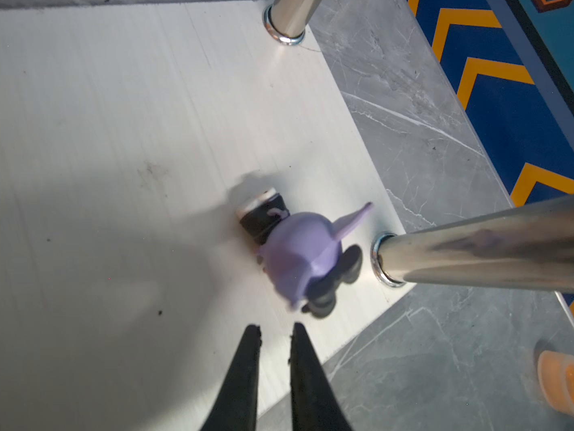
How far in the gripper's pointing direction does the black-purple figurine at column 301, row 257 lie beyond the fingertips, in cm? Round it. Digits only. 2
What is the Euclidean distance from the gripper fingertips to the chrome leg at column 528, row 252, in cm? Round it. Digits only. 9
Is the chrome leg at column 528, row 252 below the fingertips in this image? no
